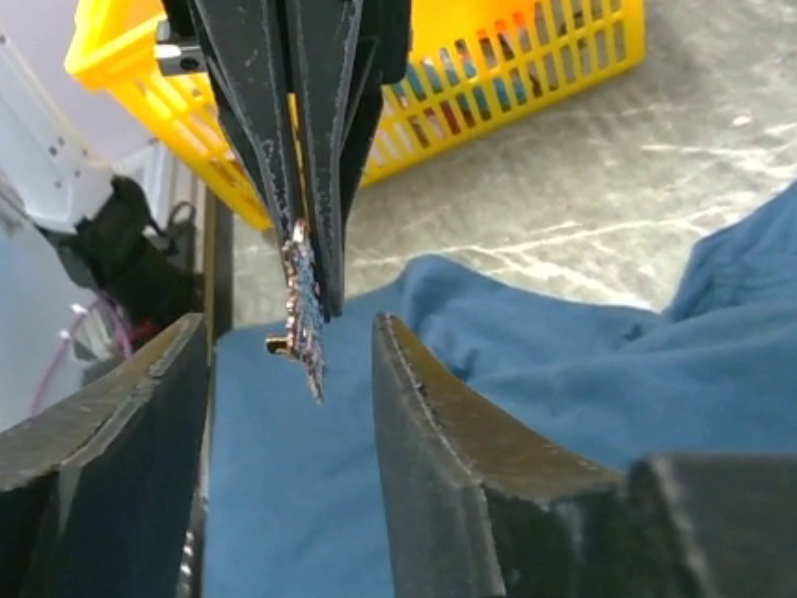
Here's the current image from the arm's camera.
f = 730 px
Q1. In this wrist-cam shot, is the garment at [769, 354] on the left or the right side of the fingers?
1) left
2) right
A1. 2) right

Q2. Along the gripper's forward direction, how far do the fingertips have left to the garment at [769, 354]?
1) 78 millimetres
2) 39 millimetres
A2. 1) 78 millimetres

